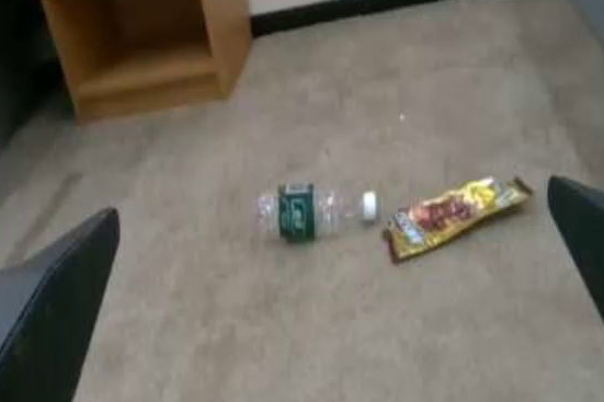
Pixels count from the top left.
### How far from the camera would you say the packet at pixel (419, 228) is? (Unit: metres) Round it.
0.77

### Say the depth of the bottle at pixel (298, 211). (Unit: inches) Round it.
31

